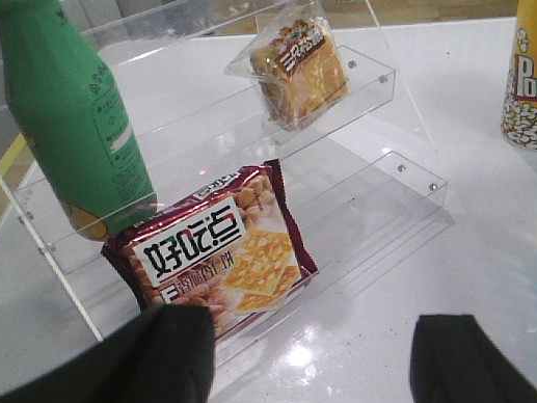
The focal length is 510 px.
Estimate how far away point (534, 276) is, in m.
0.47
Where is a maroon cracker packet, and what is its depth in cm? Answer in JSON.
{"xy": [224, 249], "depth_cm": 38.5}
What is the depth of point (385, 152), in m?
0.61
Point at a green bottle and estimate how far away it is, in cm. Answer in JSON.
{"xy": [64, 103], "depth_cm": 30.8}
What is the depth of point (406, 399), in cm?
39.0
